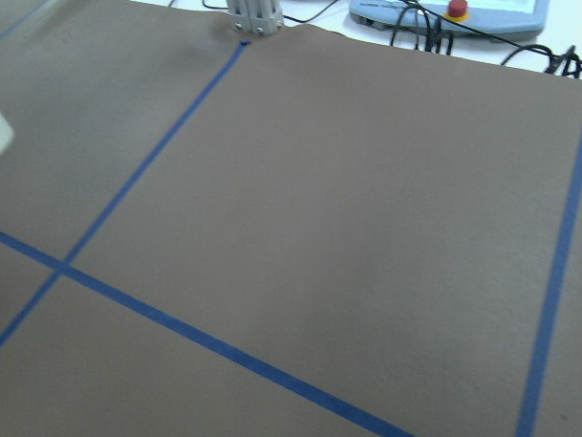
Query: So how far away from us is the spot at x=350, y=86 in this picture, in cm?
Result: 50.0 cm
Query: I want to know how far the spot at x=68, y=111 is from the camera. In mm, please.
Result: 546 mm
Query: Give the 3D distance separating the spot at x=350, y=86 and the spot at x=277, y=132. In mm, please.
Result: 103 mm
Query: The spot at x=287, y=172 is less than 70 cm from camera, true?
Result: yes
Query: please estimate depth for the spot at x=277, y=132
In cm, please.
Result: 47.5 cm
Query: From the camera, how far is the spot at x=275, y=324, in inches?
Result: 13.8 in
